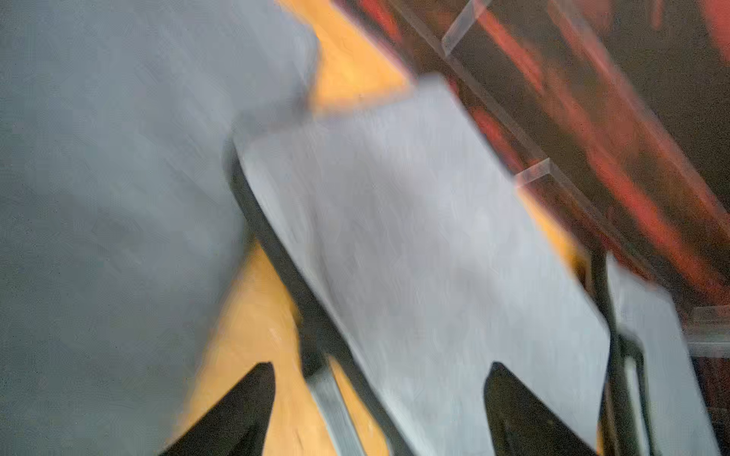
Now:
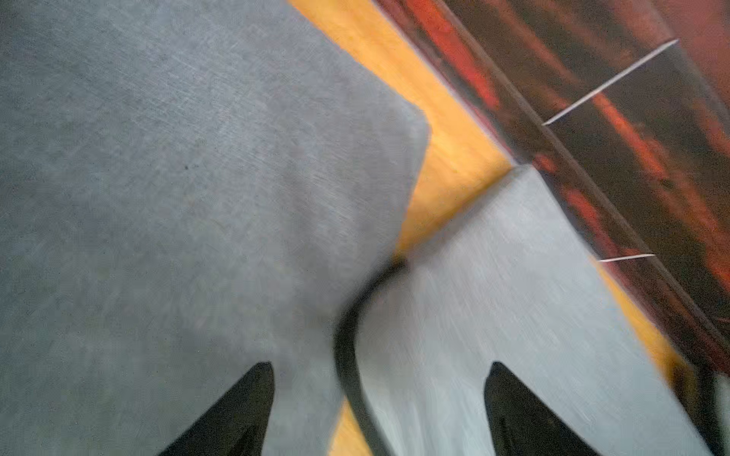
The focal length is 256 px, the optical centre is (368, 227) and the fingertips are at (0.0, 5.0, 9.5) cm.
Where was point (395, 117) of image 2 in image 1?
[280, 28]
